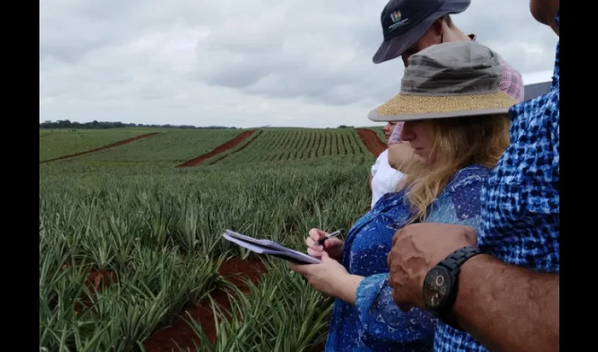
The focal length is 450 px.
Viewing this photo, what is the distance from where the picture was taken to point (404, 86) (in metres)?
1.20

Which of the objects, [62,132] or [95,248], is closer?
[95,248]

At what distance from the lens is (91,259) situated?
2.90 metres

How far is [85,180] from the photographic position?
38.6 ft

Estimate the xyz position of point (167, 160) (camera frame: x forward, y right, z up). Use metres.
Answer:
(39.56, -11.57, 1.33)

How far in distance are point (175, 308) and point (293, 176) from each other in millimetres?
5284

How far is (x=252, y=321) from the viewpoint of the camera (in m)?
1.77

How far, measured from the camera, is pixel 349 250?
1431 mm

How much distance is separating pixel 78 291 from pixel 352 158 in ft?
70.8

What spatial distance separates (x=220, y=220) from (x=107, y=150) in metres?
49.6

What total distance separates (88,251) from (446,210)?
2481mm

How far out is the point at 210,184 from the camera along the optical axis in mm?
6840

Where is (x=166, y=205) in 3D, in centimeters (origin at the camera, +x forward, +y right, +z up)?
(373, -110, -25)

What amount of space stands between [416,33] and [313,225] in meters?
1.83

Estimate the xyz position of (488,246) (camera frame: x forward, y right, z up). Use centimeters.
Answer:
(65, 27, -10)

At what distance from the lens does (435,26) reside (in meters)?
1.96

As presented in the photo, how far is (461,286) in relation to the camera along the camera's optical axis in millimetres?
617

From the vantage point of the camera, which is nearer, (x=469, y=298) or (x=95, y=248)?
(x=469, y=298)

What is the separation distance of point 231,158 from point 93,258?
121 ft

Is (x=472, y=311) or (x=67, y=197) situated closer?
(x=472, y=311)

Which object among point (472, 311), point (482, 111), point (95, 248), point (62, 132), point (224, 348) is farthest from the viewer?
point (62, 132)

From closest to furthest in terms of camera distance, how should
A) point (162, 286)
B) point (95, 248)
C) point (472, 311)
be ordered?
1. point (472, 311)
2. point (162, 286)
3. point (95, 248)

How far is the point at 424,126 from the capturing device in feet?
3.93
